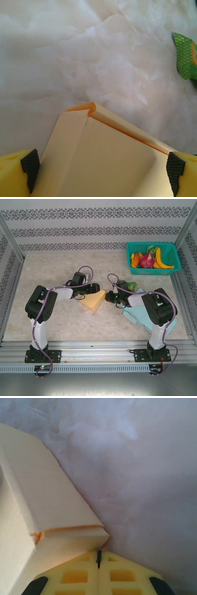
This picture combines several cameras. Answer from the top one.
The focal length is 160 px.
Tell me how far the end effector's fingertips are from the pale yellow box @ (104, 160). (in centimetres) 1.4
